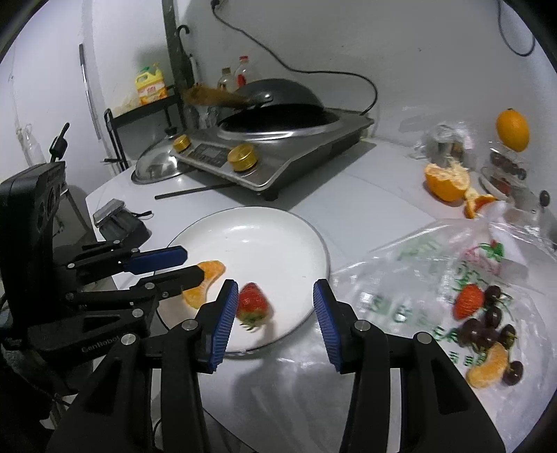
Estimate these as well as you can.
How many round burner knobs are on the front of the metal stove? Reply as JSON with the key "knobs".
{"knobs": 2}
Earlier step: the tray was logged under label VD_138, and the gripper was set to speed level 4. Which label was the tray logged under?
Label VD_138
How far apart, point to point, are the spot located at (x=447, y=183) and the white countertop located at (x=348, y=188), in cm?
18.2 cm
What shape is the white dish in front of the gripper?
It is round and shallow, with a raised rim.
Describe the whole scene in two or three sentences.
A black gripper reaches over a white work surface towards a round white dish with some orange and red pieces of food in it. Behind it is a metal stove with dark cookware on top, and crumpled clear plastic lies on the right with small orange and dark round items on and around it. The walls are pale and a black cable hangs across the back.
